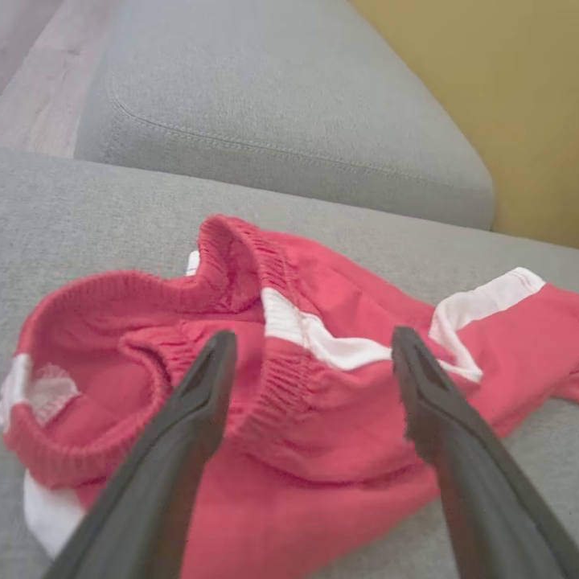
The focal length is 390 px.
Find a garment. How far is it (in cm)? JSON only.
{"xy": [521, 338], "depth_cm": 23.9}
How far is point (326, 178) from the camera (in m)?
0.465
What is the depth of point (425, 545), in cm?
15.9
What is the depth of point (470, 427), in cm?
7.1
